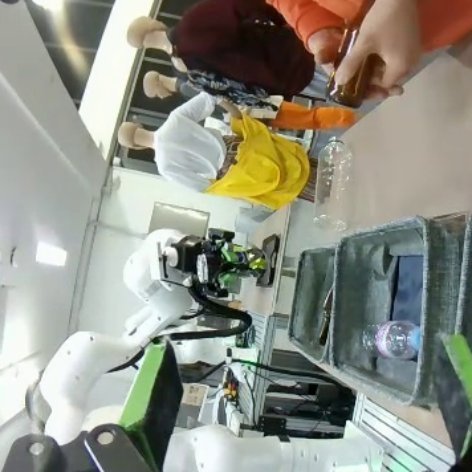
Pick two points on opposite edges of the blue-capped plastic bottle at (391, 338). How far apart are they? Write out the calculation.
Actual size ≈ 5.3 cm
Edge pixels: (391, 321), (391, 358)
Apparent size = 358 - 321 = 37 px
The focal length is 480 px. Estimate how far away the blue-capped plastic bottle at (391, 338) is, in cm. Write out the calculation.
Distance = focal length · actual size / apparent size = 480 · 5.3 / 37 = 68.8 cm
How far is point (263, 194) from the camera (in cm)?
270.3
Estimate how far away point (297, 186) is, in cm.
271.6
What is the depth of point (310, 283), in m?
1.081
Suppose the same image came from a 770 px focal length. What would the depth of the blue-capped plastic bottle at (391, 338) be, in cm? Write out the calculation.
Distance = focal length · actual size / apparent size = 770 · 5.3 / 37 = 110.3 cm
